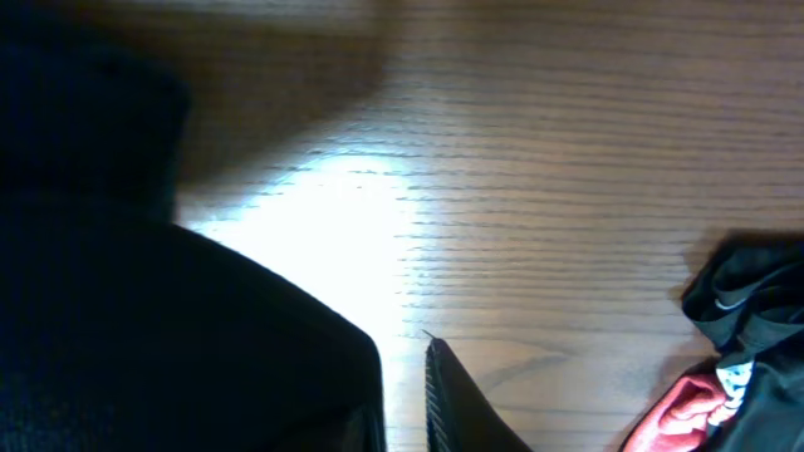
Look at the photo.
Query: Checking: how far is the black garment at [744, 299] from my camera right now?
A. 169 mm
B. 305 mm
C. 52 mm
D. 93 mm
Result: A
Query: Compute the lateral displacement of the black garment at [744, 299] from the center of the fingertips.
A. left: 145 mm
B. right: 145 mm
Result: B
